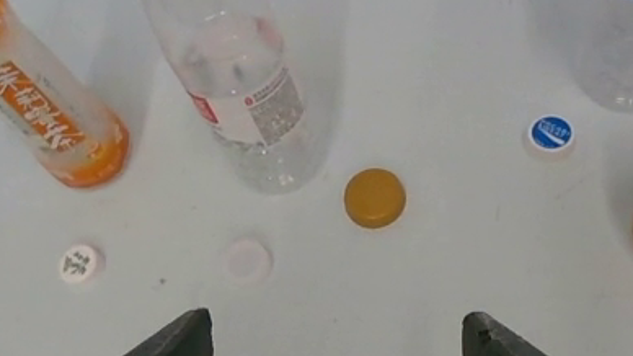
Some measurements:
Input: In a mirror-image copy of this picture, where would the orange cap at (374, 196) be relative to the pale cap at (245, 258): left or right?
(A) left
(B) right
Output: A
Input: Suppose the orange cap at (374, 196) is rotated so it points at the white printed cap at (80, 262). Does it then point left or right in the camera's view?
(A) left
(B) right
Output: A
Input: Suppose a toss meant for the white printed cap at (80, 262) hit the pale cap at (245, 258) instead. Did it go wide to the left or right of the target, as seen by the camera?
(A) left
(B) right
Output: B
